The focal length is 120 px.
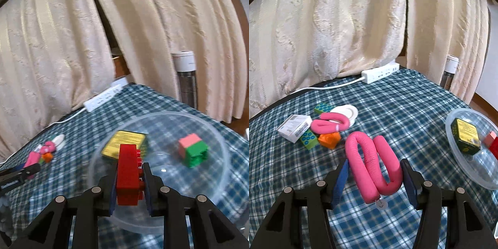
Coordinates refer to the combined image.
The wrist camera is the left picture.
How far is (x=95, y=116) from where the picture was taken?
45.3 centimetres

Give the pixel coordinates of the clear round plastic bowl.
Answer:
[218, 137]

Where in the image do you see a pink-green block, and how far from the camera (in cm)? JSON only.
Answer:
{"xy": [192, 151], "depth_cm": 14.9}

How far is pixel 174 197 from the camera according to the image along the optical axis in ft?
0.207

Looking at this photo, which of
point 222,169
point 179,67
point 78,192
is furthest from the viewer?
point 179,67

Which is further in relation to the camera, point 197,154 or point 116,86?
point 116,86

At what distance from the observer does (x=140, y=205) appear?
0.477 ft

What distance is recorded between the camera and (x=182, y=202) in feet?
0.187

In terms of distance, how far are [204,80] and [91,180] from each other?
0.838m

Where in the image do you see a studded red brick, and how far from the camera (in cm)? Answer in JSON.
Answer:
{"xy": [128, 173], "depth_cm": 9.8}

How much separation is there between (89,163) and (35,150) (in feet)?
0.823

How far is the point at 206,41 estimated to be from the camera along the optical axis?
1.574 feet

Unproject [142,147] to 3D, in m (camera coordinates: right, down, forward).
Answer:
(0.030, 0.039, 0.200)

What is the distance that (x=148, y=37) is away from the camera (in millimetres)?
424

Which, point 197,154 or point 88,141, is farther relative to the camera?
point 88,141

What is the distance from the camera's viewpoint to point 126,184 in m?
0.089

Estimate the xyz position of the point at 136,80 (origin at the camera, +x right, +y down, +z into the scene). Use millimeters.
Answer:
(55, -223, 586)

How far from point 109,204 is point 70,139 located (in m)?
0.355

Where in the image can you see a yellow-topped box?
(125, 141)

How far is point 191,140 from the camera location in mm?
165

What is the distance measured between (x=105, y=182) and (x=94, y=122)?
340 millimetres
